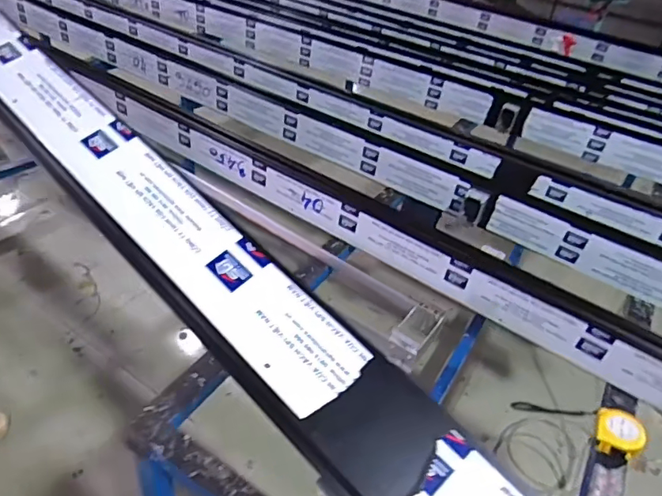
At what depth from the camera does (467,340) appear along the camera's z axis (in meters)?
1.704

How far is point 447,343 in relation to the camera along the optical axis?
1.997 m

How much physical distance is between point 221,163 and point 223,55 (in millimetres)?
627

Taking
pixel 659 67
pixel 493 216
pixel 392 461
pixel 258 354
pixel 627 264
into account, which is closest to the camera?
pixel 392 461

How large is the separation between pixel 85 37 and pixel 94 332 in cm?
105.4

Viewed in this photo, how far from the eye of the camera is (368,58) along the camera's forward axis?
1.816 metres

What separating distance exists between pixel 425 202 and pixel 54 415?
1305mm

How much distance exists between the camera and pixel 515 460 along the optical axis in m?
1.665

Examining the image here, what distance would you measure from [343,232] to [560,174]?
0.562 m

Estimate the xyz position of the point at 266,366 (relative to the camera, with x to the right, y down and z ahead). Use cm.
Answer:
(-5.8, 10.7, 46.5)

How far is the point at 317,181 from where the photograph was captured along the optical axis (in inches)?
45.52

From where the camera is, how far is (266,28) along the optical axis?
1.968 metres

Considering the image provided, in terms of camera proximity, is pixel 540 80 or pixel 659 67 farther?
pixel 659 67

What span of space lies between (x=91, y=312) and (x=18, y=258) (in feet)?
1.463

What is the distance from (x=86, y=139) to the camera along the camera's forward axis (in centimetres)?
61.4

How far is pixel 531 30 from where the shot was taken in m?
2.350

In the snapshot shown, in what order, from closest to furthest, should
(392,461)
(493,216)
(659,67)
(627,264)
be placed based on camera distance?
(392,461) < (627,264) < (493,216) < (659,67)

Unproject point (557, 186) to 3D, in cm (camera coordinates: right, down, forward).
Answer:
(53.6, -14.7, 127.2)

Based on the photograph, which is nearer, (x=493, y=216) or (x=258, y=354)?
(x=258, y=354)

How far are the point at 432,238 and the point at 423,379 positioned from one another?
820mm

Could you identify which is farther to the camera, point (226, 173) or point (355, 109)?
point (355, 109)

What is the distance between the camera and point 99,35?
1693mm

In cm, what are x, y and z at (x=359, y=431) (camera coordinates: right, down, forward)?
(2.3, 15.4, 43.8)
